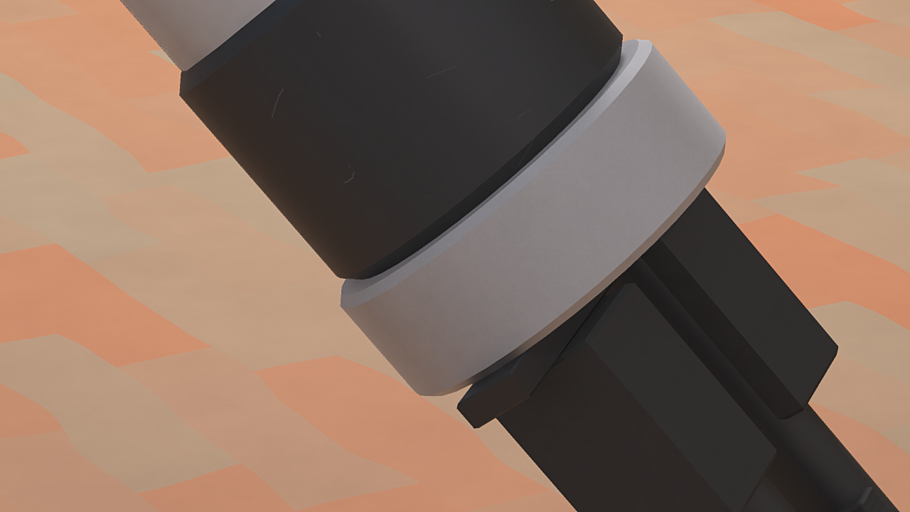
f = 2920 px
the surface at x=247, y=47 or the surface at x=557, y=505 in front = The surface at x=247, y=47
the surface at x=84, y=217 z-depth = 129.4 cm
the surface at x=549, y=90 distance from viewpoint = 52.4 cm
